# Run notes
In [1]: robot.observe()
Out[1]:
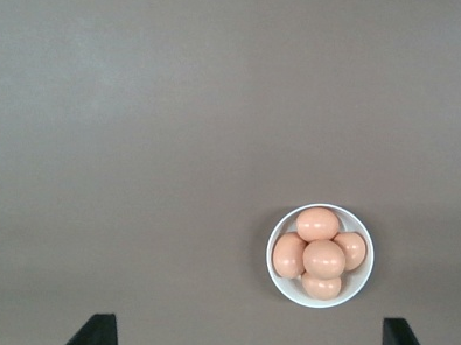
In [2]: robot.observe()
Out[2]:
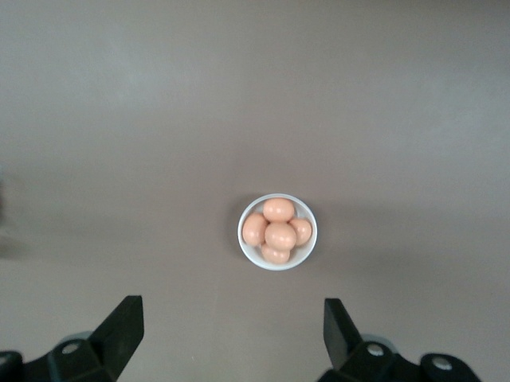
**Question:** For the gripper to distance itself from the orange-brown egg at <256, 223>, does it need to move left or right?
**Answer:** left

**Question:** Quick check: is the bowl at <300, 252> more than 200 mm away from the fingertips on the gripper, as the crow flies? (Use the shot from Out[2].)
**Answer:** yes

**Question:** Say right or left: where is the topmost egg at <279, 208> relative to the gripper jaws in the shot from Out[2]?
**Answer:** right

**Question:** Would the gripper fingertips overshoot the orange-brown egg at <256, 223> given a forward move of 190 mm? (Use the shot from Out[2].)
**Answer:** no

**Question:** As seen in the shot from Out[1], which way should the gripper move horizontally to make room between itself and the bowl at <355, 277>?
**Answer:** left

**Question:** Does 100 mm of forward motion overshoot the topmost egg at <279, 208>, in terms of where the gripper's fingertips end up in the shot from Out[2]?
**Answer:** no

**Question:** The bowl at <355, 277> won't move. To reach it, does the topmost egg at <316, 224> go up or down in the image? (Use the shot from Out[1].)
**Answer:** down

